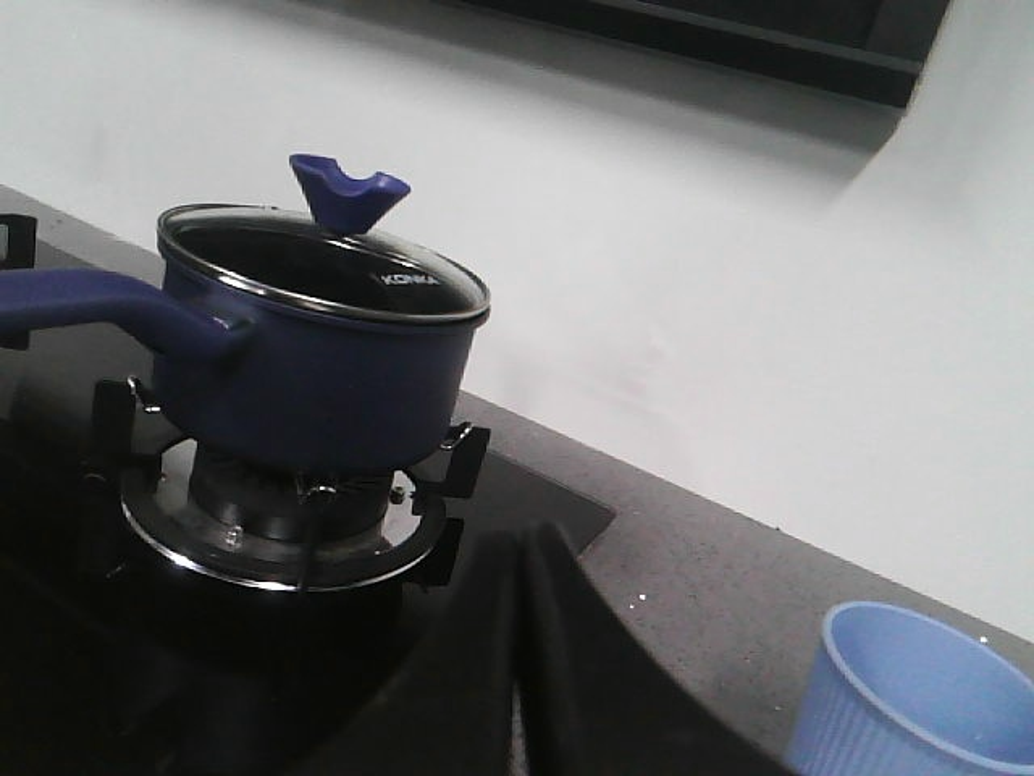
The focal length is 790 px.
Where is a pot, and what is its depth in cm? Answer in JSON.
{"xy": [322, 379], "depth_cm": 35.6}
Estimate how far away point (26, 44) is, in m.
0.870
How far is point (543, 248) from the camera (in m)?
0.650
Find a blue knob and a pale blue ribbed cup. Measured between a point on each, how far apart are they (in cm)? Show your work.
Blue knob: at (346, 188), depth: about 39.2 cm
Pale blue ribbed cup: at (915, 687), depth: about 31.6 cm
Offset across the image: about 32.4 cm
Depth offset = 39.2 - 31.6 = 7.6 cm
Total distance = sqrt(offset across the image^2 + depth offset^2) = sqrt(32.4^2 + 7.6^2) = 33.3 cm
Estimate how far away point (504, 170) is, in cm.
64.9
